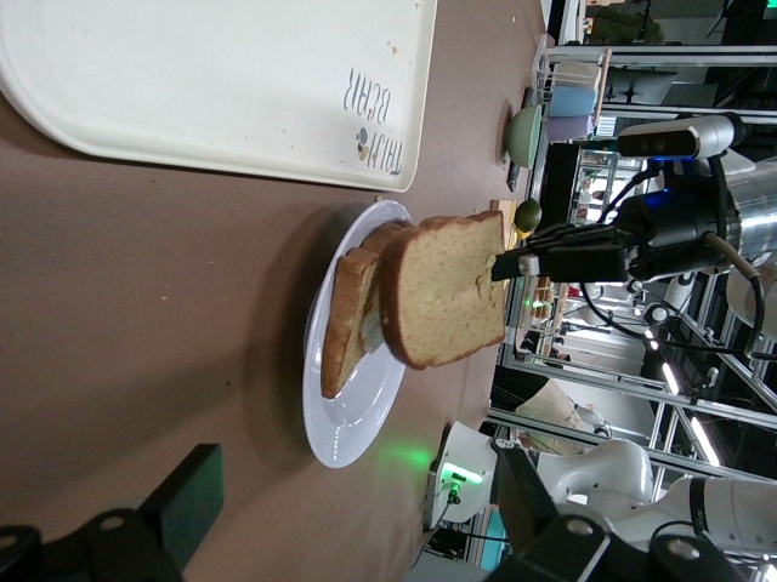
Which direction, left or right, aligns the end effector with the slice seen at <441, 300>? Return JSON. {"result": "right"}
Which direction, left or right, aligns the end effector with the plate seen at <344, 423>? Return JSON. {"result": "left"}
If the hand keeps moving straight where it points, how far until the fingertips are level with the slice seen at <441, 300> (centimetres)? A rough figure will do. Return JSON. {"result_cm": 19}
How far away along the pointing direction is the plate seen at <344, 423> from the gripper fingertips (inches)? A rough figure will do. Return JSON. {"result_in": 8}
